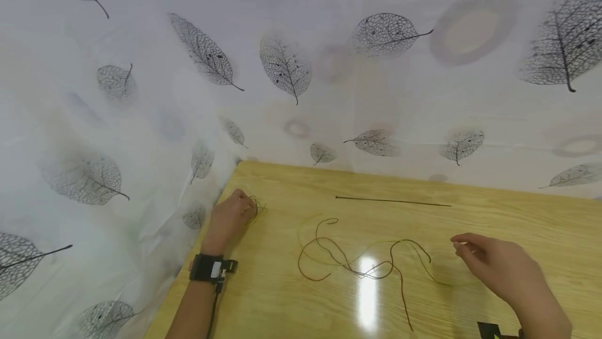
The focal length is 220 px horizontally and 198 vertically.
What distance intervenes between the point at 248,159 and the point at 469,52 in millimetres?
631

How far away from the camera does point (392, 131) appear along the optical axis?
506 millimetres

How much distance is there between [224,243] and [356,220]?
1.072 ft

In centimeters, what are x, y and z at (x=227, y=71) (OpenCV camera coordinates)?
(-15.3, -22.1, 45.5)

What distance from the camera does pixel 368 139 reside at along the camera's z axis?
55.3 cm

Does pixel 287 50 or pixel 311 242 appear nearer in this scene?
pixel 287 50

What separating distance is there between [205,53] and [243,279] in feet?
1.794

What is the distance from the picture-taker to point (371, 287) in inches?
19.00

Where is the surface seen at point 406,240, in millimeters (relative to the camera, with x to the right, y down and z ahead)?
(253, 189, 534)

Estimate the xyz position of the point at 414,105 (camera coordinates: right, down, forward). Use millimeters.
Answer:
(221, -139, 435)

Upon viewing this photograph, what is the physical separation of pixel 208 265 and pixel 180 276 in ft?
0.554

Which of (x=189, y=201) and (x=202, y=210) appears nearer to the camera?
(x=189, y=201)

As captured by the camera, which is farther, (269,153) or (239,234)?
(269,153)

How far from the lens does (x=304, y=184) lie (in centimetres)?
66.7

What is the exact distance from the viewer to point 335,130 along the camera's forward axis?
543mm

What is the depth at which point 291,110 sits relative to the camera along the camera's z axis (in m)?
0.516

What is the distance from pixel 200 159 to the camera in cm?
58.9

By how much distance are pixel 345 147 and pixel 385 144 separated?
9.7 cm

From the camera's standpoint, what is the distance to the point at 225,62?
436mm

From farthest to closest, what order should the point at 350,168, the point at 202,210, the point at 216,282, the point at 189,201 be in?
the point at 350,168 → the point at 202,210 → the point at 189,201 → the point at 216,282

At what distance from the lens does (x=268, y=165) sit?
0.725 m

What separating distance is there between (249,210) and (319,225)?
0.189 meters

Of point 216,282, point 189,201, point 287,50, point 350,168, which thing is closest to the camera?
point 287,50
